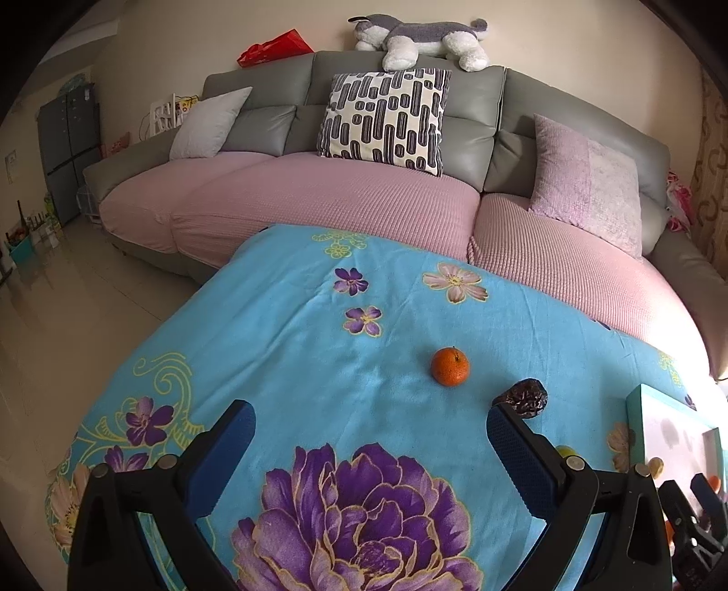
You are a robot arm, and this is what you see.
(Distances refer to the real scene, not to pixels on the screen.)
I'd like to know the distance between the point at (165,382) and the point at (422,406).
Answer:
~23.2cm
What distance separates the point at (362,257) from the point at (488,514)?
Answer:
~31.8cm
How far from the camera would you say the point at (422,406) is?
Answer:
~22.7cm
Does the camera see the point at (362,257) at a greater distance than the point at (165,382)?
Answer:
yes
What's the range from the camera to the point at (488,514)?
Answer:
~15.8cm
